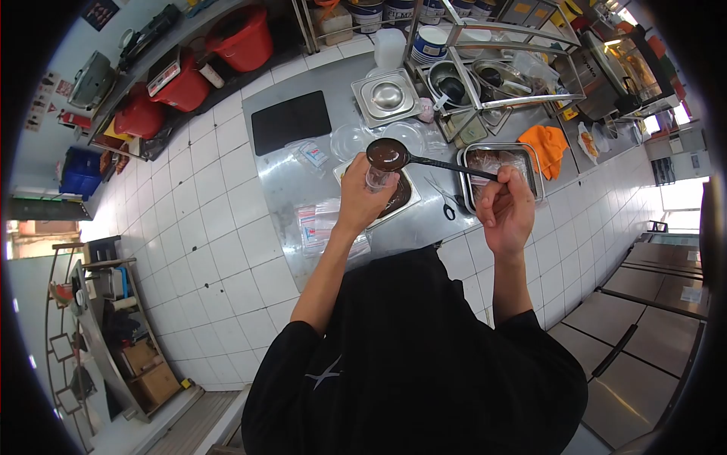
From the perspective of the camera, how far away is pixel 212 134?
1537 millimetres

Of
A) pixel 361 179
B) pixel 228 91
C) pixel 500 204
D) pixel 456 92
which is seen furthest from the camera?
pixel 228 91

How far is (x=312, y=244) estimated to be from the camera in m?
0.64

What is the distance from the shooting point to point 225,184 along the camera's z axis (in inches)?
61.02

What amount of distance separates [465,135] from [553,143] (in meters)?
0.43

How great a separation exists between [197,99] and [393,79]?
175.7cm

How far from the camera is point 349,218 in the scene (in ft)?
1.21

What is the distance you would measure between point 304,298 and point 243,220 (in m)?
1.38

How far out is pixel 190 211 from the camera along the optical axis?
1.53 metres

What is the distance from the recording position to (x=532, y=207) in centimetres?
24.5

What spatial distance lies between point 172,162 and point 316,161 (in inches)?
77.55

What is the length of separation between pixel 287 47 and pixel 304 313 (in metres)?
1.95

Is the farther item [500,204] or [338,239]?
[338,239]

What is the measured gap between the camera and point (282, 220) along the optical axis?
0.67 metres

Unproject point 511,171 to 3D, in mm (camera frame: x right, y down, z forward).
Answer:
(185, -76, 238)

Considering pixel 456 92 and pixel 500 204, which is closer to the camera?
pixel 500 204

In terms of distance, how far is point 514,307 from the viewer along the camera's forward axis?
1.131ft

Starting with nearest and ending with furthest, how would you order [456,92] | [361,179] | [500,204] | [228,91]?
[500,204] → [361,179] → [456,92] → [228,91]

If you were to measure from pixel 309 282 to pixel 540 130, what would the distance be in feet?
3.00

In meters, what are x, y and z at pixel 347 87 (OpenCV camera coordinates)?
(-0.050, -0.477, 0.654)

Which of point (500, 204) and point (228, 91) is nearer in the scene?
point (500, 204)

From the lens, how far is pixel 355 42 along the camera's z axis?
1501mm

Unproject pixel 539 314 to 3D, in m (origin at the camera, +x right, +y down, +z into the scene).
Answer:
(1.570, 0.714, 1.517)
